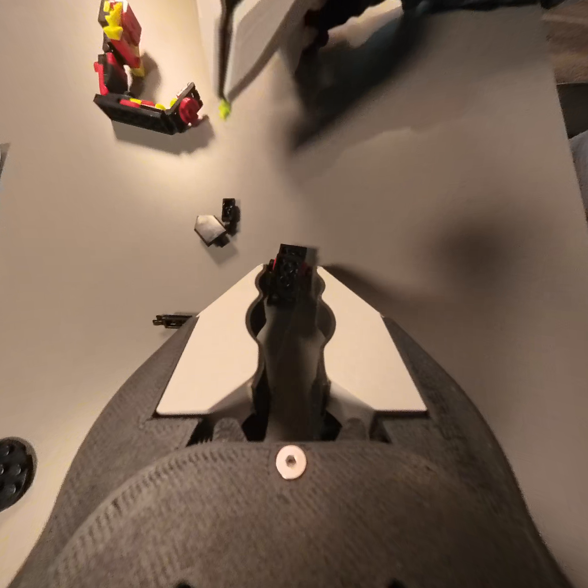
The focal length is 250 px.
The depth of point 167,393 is 2.6 inches.
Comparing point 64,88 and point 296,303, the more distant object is point 64,88.
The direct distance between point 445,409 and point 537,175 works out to 8.4 inches.
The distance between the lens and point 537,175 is 7.0 inches.
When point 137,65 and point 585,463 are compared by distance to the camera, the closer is point 585,463.
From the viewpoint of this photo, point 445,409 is 2.5 inches away.
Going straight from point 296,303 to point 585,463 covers 6.8 inches.
